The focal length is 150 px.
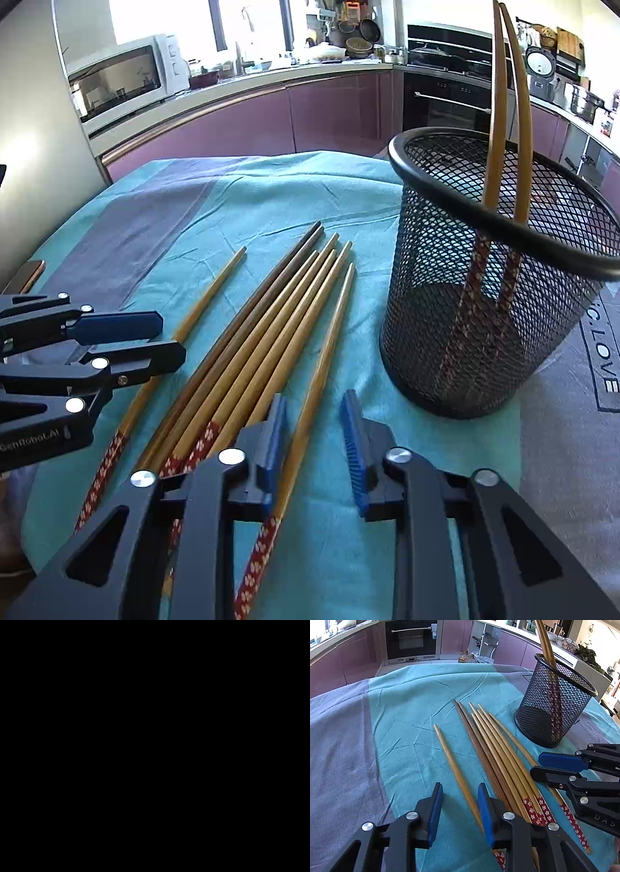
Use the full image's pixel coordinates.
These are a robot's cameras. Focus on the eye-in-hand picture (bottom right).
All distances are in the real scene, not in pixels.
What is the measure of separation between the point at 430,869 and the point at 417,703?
0.194 m

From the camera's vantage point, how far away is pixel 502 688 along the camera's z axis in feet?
0.840

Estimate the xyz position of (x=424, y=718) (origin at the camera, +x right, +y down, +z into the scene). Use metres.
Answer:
(-0.051, -0.035, 0.180)

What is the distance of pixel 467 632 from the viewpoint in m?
1.778

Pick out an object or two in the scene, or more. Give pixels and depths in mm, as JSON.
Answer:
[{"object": "single chopstick", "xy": [455, 772], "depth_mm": 139}, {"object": "teal tablecloth", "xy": [414, 709], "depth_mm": 188}]

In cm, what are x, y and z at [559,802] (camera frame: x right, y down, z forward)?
(10.4, 6.1, 13.3)

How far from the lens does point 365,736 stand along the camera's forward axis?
0.486ft

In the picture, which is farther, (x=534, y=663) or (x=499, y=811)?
(x=534, y=663)

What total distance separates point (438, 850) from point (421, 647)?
246.4 cm

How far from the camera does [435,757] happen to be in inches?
5.84

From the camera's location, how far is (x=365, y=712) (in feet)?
0.546

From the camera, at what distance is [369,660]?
1.260 m

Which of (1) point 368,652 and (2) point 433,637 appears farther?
(2) point 433,637

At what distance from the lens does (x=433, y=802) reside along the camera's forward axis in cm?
9.0

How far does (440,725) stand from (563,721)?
15.0 cm

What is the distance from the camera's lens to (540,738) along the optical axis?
17.6 cm

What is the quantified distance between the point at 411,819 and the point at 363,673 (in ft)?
5.182

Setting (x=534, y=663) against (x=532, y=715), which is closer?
(x=532, y=715)
